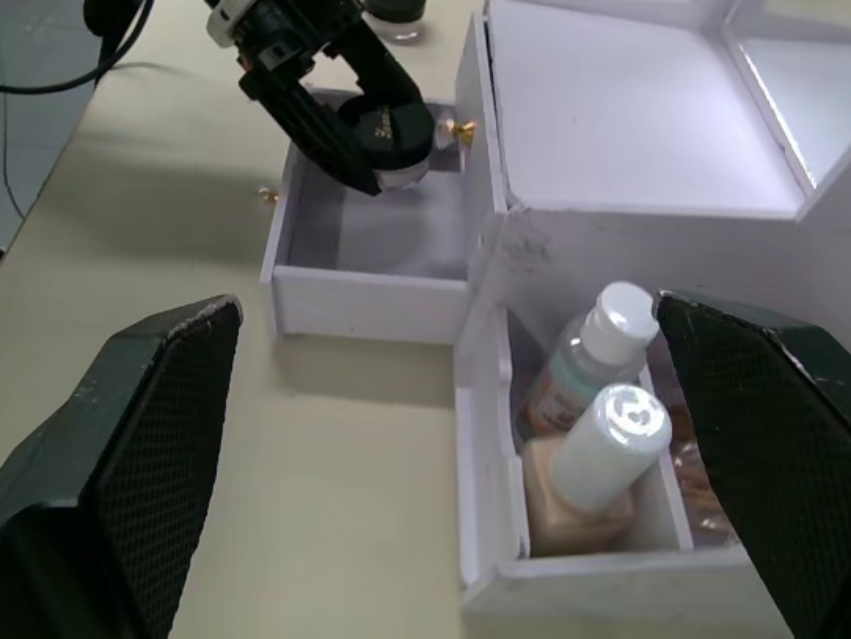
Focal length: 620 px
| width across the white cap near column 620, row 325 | 2.1 centimetres |
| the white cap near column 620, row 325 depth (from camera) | 20.8 centimetres |
